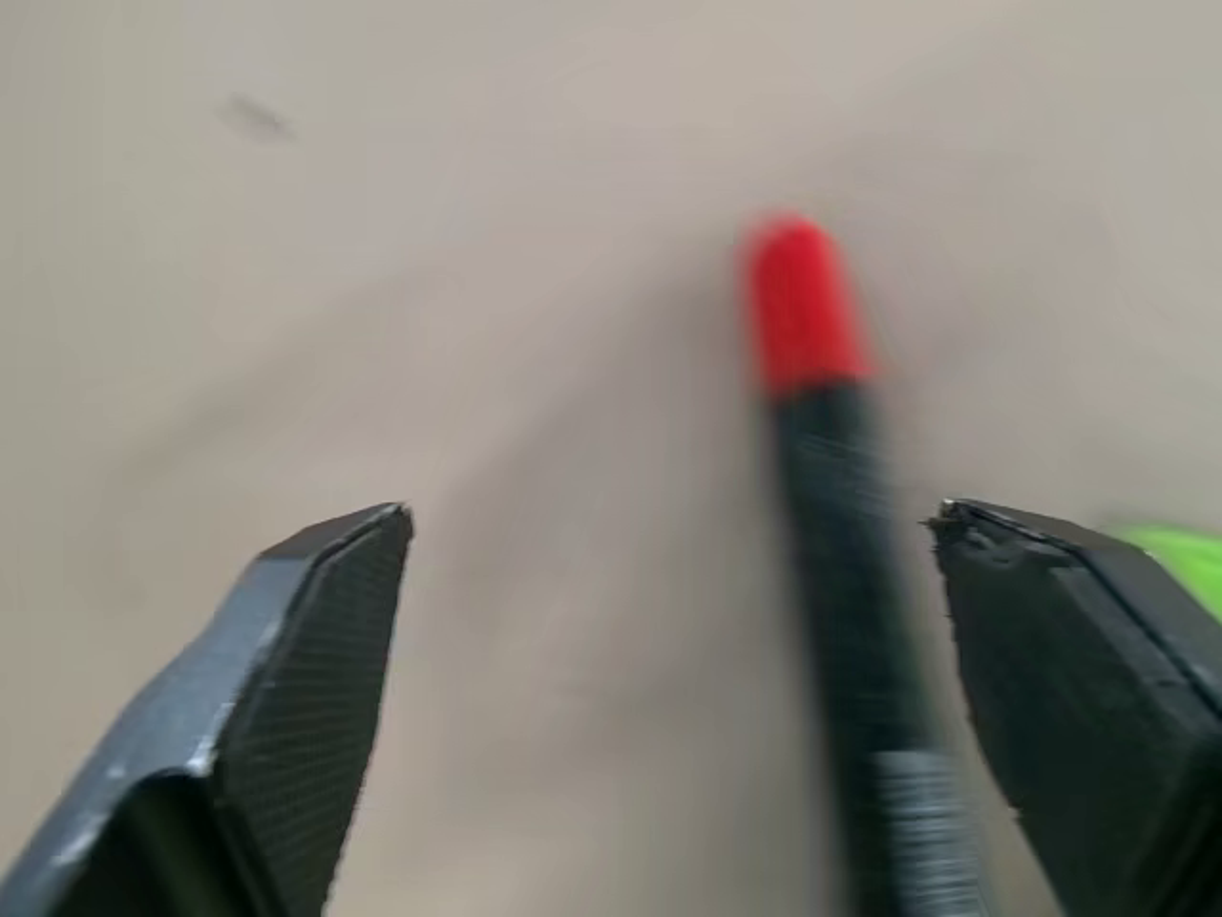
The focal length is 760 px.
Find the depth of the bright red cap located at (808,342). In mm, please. About 118 mm.
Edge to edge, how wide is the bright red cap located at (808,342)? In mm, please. About 16 mm.
